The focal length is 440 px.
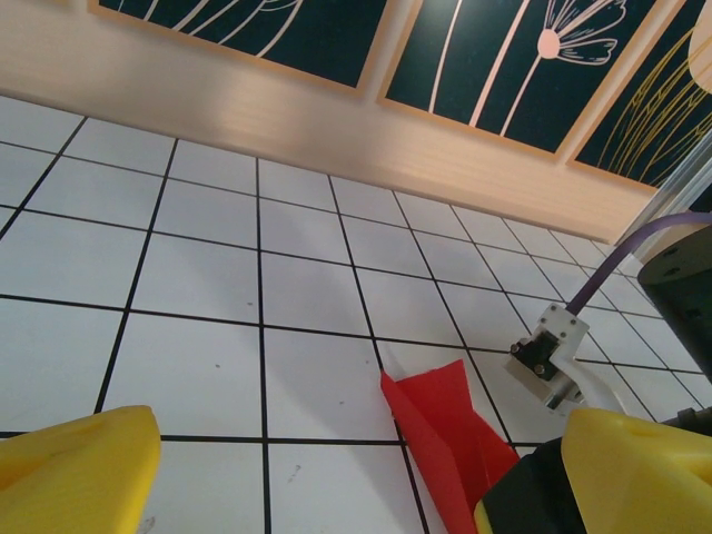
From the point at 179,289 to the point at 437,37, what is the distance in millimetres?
454

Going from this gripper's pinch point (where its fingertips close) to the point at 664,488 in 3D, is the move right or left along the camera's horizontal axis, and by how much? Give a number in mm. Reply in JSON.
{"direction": "right", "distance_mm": 46}

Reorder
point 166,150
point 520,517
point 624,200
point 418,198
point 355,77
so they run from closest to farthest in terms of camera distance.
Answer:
point 520,517
point 166,150
point 355,77
point 418,198
point 624,200

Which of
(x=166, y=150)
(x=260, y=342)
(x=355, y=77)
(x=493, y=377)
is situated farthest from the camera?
(x=355, y=77)

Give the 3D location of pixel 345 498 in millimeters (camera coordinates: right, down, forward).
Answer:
(-5, 142, 271)

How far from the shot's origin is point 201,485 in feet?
0.81

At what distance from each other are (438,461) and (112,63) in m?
0.55

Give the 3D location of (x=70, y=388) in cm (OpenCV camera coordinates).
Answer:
(-17.1, 7.2, 26.3)

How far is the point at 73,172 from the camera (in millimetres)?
421

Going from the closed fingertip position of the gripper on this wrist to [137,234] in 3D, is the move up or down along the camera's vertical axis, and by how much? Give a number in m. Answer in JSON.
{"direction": "up", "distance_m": 0.065}

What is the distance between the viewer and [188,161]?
1.674 ft

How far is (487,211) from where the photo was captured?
74.0 cm

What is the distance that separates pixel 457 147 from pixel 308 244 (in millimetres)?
327

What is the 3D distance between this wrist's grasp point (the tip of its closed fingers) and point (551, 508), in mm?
170

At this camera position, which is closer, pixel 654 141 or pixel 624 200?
pixel 654 141

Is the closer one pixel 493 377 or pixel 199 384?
pixel 199 384

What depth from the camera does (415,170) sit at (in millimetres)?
673

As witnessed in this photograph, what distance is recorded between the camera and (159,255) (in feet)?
1.24

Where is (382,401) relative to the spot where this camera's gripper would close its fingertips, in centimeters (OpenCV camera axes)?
(2.0, 6.7, 24.6)

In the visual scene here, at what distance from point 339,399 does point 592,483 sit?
25.4cm

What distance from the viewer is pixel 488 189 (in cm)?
72.0

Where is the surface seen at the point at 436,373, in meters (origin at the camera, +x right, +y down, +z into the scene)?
(0.067, 0.085, 0.359)

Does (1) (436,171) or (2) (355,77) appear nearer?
(2) (355,77)

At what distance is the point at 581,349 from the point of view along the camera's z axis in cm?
49.7

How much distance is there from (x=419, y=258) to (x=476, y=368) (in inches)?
6.35

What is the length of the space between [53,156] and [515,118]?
596 mm

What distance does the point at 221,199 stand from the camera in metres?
0.47
